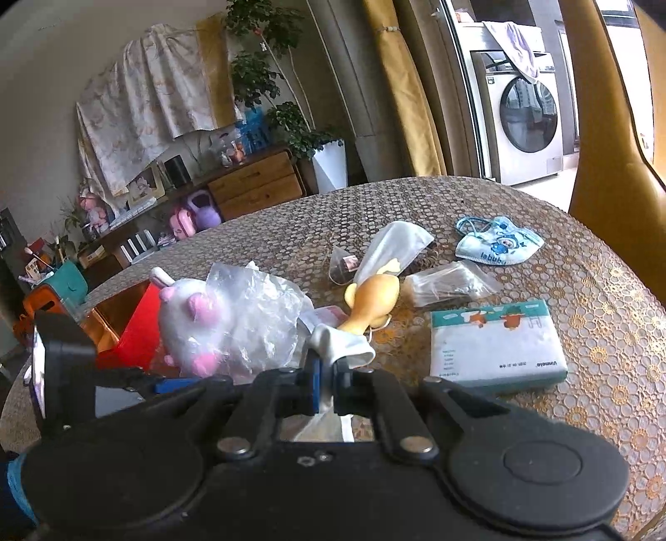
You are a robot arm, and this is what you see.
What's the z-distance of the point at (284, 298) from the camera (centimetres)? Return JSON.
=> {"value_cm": 33.5}
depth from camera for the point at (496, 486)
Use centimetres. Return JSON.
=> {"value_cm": 4.0}
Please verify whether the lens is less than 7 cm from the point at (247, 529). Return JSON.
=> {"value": true}
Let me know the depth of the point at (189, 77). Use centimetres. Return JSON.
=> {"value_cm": 147.8}
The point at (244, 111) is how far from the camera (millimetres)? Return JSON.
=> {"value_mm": 1652}
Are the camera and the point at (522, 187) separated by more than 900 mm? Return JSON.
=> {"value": true}
